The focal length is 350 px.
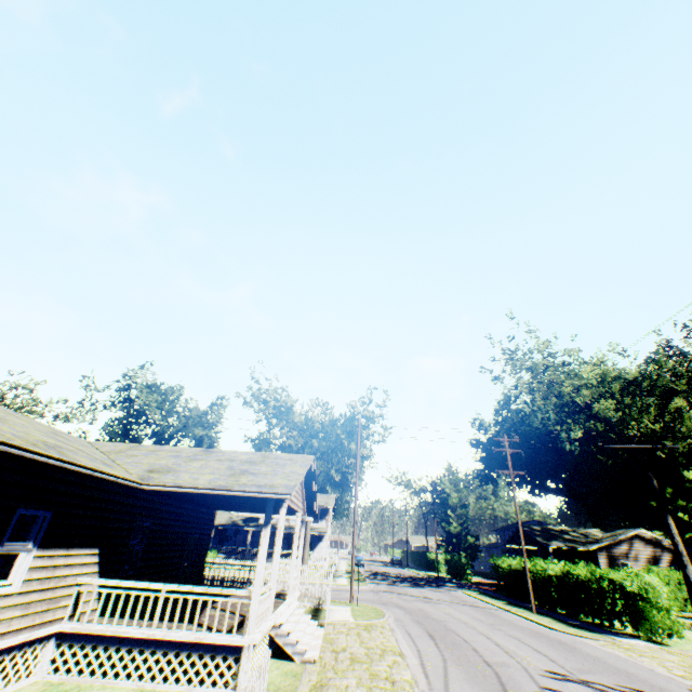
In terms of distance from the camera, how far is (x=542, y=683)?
10.5m

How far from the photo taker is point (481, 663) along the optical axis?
12.0 meters

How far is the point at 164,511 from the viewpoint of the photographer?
13.8 m

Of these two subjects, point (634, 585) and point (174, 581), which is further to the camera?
point (634, 585)

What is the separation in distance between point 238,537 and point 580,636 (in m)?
45.1

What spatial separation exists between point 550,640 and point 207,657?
52.3 feet

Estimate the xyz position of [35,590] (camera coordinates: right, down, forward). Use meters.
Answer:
(-7.30, 5.75, 8.12)

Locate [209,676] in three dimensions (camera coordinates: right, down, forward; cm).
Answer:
(-369, 891, 933)

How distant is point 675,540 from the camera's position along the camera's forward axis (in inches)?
1142

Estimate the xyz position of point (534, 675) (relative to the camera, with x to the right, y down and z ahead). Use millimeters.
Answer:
(6101, 10646, 11188)

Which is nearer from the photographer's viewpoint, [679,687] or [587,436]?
[679,687]

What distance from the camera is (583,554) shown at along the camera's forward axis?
1542 inches

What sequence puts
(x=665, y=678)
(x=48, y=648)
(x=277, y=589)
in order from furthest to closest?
(x=277, y=589), (x=665, y=678), (x=48, y=648)

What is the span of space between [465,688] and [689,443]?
33.2 m

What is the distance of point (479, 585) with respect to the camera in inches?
1603

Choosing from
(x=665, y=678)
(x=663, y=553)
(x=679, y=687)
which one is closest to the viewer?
(x=679, y=687)

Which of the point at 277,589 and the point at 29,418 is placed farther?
the point at 277,589

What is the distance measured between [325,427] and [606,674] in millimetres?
31656

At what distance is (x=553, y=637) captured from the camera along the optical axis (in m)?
16.6

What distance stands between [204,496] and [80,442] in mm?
5375

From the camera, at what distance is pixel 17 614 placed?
773 cm

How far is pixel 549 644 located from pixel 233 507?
50.5 ft

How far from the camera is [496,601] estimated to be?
88.7ft
